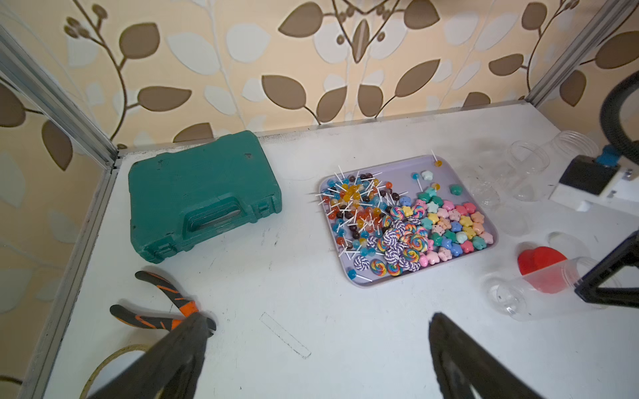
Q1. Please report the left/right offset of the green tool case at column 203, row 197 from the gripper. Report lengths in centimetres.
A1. 20.1 cm to the left

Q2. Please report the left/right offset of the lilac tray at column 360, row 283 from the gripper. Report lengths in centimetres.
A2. 7.0 cm to the right

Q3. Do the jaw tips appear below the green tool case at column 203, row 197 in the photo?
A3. yes

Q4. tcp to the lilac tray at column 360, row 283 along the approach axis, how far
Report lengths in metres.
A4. 0.213 m

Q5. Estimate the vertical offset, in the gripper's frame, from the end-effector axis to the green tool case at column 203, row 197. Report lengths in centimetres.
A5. 8.6 cm down

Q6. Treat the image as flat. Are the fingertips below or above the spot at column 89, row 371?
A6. above

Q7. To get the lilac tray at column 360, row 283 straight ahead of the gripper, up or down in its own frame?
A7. down

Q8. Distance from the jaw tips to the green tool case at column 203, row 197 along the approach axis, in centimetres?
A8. 28.8 cm

